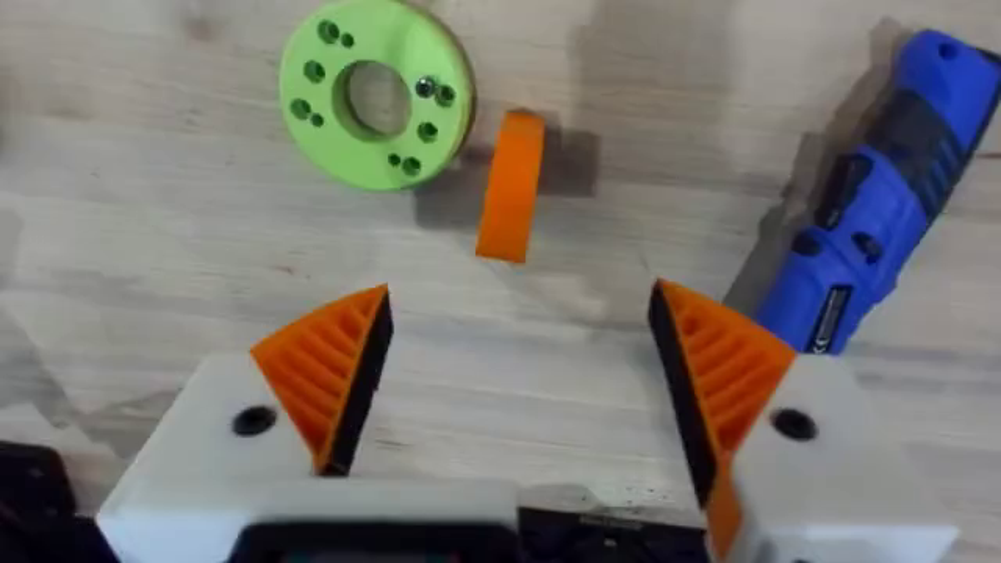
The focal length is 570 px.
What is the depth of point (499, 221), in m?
0.222
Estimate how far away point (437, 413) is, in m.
0.371
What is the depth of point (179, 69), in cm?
28.2
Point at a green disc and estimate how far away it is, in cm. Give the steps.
Position in the image: (355, 32)
Endpoints: (280, 95), (473, 95)
Apparent size = 473 - 280 = 193 px
True size ~ 8.9 cm
Distance from the camera = focal length * true size / apparent size = 570 * 8.9 / 193 = 26.3 cm
